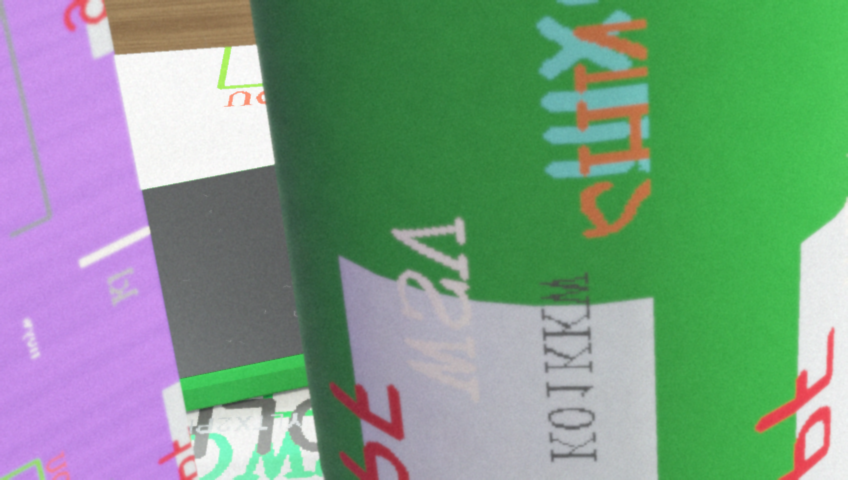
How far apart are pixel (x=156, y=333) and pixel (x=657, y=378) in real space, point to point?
0.067 meters
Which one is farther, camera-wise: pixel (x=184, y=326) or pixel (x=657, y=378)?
pixel (x=184, y=326)
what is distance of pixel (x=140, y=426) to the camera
0.246 meters
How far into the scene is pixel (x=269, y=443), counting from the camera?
0.385 meters
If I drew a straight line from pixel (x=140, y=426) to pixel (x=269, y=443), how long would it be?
0.141 meters
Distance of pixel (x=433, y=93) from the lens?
0.240 meters
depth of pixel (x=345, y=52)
0.245 meters
